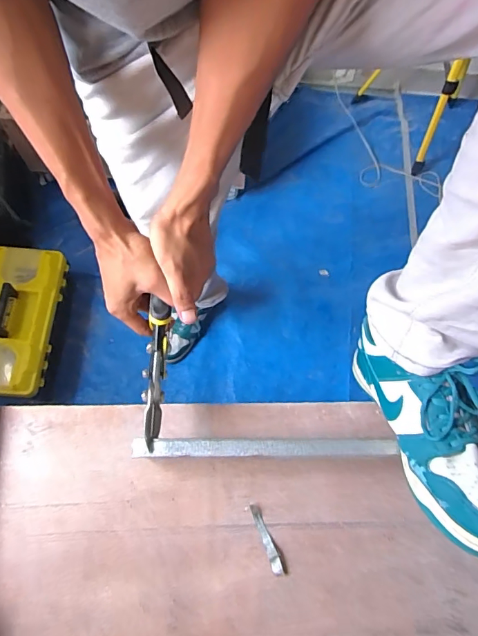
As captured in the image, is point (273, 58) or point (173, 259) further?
point (173, 259)

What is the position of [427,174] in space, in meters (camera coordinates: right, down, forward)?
(0.661, -0.504, 1.509)

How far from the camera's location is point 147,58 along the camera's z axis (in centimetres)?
39.0

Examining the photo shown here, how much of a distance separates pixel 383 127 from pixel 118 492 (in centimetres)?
158.6

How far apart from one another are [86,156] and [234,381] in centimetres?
92.2

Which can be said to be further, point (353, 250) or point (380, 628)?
point (353, 250)

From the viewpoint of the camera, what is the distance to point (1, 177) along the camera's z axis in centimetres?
125.2

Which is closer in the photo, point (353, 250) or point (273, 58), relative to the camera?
point (273, 58)

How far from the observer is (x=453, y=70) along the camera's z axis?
1.259m

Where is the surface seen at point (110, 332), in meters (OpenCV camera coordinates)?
(-0.384, 0.044, 1.292)

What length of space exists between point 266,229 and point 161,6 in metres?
1.190

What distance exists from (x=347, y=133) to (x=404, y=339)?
1.346 m

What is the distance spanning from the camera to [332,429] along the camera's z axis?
1.662ft

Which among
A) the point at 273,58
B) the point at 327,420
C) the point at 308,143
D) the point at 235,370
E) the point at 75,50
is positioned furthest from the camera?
the point at 308,143

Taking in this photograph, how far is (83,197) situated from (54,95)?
0.285ft

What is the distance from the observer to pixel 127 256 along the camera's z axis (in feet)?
1.397

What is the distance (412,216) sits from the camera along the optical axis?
1.483 m

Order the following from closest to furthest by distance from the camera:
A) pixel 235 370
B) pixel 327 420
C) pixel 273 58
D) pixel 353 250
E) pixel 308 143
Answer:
pixel 273 58
pixel 327 420
pixel 235 370
pixel 353 250
pixel 308 143

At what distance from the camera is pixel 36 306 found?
113.4 cm

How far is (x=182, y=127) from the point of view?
46.9 centimetres

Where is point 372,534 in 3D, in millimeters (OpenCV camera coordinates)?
(146, 238, 473)

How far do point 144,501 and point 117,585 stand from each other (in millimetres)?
84

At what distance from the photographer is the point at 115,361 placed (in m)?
1.268
